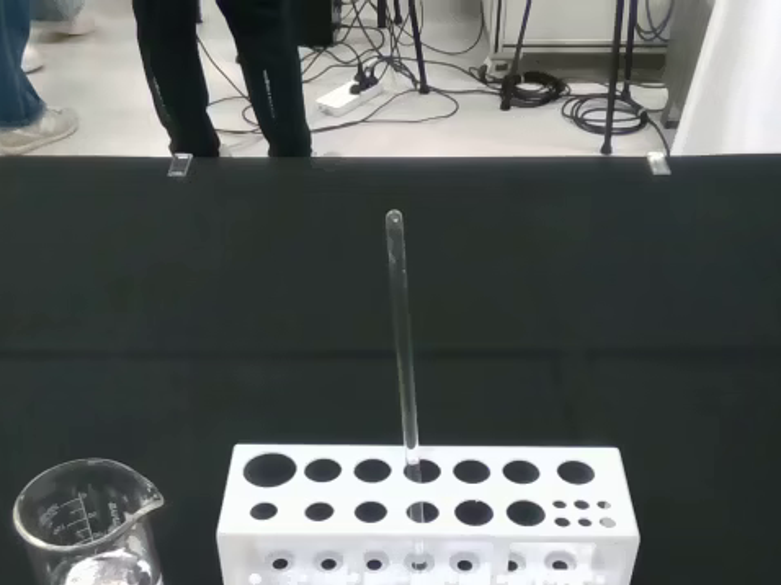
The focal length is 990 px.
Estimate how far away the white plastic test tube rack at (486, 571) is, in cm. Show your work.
Physical size ~ 22.5 cm
Opposite edges: (221, 561), (632, 563)
Size in the image = sqrt((632 - 221)**2 + (563 - 561)**2) = 411 px
Depth = focal length * physical size / size in the image = 990 * 22.5 / 411 = 54.2 cm
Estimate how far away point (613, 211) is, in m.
0.979
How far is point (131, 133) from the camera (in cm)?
273.6
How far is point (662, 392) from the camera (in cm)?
76.7
